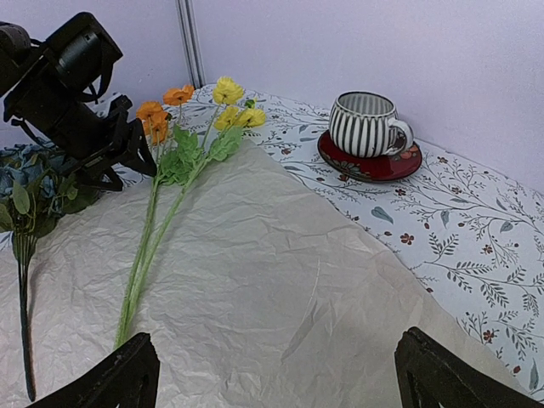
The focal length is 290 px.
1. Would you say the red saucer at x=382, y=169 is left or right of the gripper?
Right
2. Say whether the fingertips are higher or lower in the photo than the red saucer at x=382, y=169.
Lower
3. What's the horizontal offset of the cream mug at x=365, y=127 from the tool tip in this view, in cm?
Right 12 cm
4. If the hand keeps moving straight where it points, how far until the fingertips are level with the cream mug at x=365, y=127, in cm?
30 cm
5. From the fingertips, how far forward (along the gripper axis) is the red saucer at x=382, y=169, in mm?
305 mm
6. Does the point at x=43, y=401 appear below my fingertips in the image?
Yes
